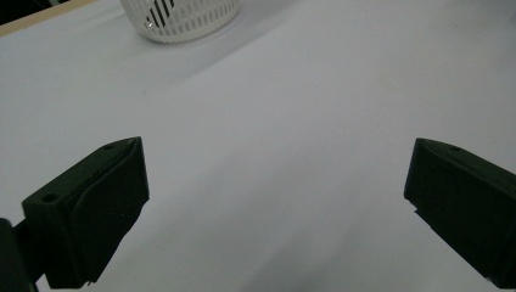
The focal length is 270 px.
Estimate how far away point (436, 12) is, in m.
0.283
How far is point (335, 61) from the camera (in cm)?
24.2
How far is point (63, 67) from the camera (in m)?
0.265
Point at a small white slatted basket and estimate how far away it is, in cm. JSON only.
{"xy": [167, 21], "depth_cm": 25.6}
